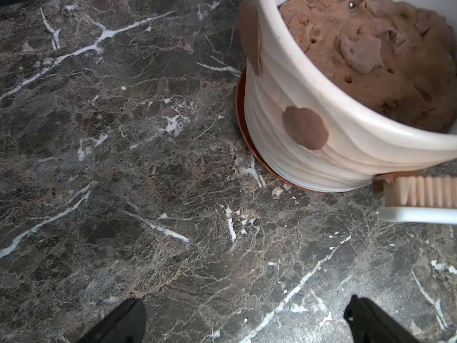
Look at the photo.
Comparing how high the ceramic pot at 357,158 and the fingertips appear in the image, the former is higher.
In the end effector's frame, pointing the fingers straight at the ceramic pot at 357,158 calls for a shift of 0.072 m to the right and 0.039 m up.
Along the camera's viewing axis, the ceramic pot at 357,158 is 0.141 m out.
